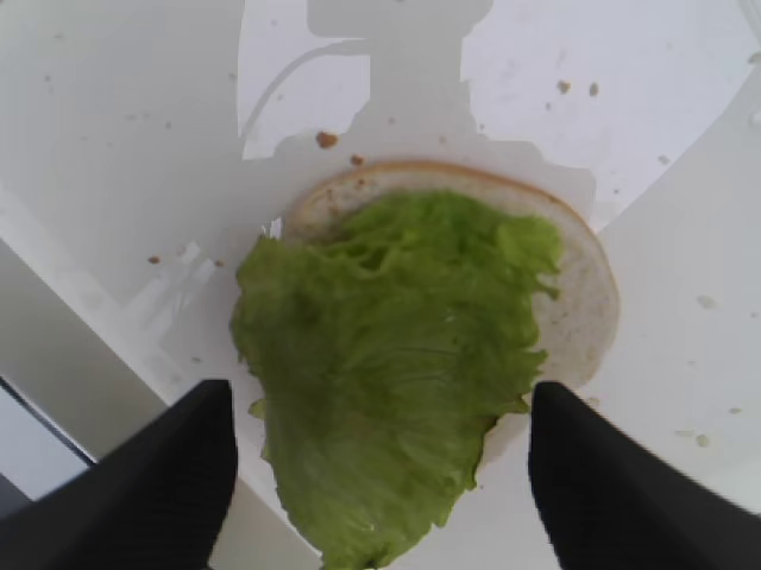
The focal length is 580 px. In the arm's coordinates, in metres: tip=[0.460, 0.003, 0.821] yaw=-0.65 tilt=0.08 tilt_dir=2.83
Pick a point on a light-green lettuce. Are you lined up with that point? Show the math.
Light-green lettuce: at (392, 358)
Spot straight below the gripper: (386, 394)
Gap right in the picture ≈ 0.001 m
Gap up in the picture ≈ 0.008 m
Picture right, in the arm's axes = (cos(yaw), sin(yaw)) = (cos(-0.65), sin(-0.65)) = (0.796, -0.605)
Picture up, in the arm's axes = (-sin(yaw), cos(yaw)) = (0.605, 0.796)
Move = gap right * picture right + gap up * picture up = 0.001 * (0.796, -0.605) + 0.008 * (0.605, 0.796) = (0.006, 0.006) m
New position = tip + move = (0.460, 0.003) + (0.006, 0.006) = (0.466, 0.009) m
Distance to move = sqrt(0.006^2 + 0.006^2) = 0.008 m
Lined up (within 0.02 m)? 0.008 < 0.02, so yes
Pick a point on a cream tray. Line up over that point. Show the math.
Cream tray: at (666, 144)
Spot straight below the gripper: (386, 394)
Gap right in the picture ≈ 0.062 m
Gap up in the picture ≈ 0.050 m
Picture right, in the arm's axes = (cos(yaw), sin(yaw)) = (cos(-0.65), sin(-0.65)) = (0.796, -0.605)
Picture up, in the arm's axes = (-sin(yaw), cos(yaw)) = (0.605, 0.796)
Move = gap right * picture right + gap up * picture up = 0.062 * (0.796, -0.605) + 0.050 * (0.605, 0.796) = (0.080, 0.002) m
New position = tip + move = (0.460, 0.003) + (0.080, 0.002) = (0.540, 0.005) m
Distance to move = sqrt(0.080^2 + 0.002^2) = 0.080 m
Lined up before moving (within 0.02 m)? 0.080 >= 0.02, so no
